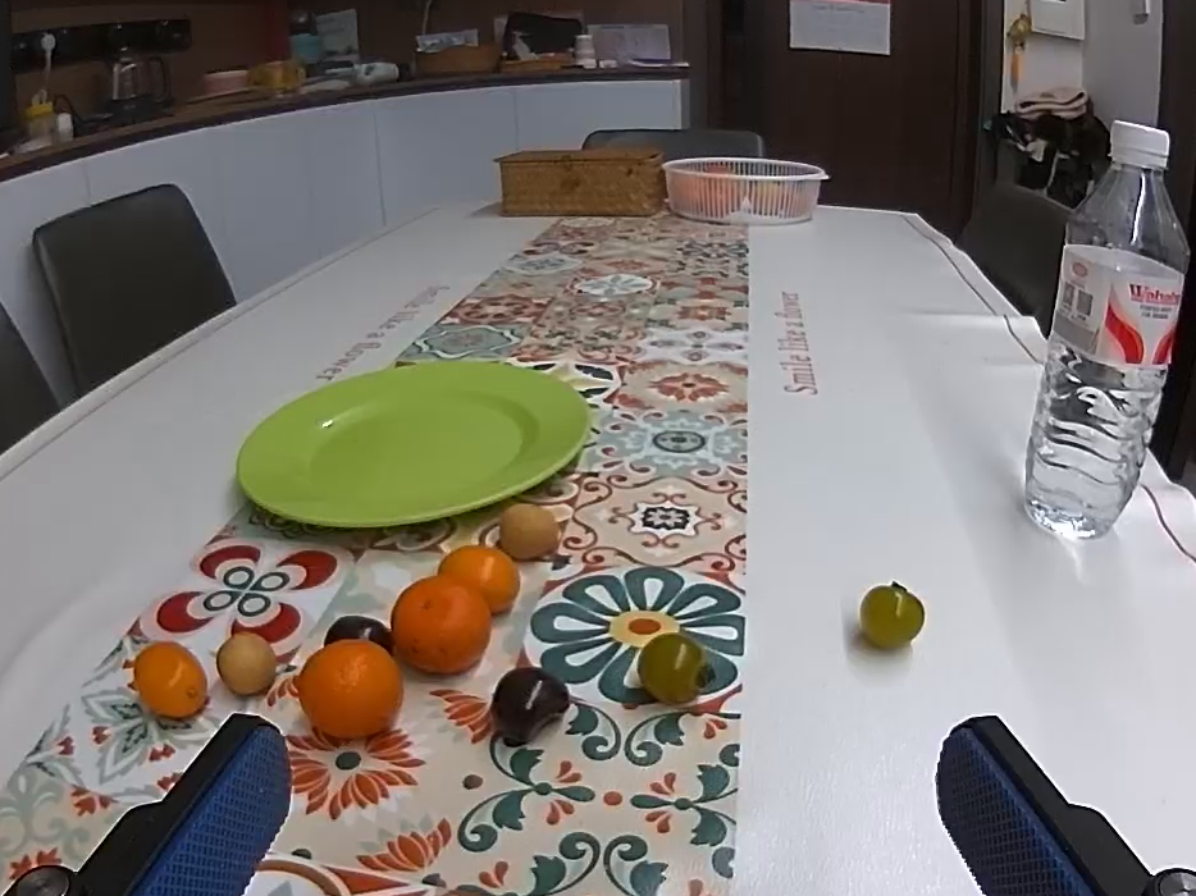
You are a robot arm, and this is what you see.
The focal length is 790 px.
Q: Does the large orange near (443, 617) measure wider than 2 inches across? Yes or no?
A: no
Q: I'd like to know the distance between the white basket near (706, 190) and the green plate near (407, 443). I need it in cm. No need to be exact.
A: 79 centimeters
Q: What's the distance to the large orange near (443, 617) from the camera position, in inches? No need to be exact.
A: 12 inches
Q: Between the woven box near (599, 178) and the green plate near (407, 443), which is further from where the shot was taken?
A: the woven box
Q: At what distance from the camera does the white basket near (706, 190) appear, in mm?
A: 1110 millimeters
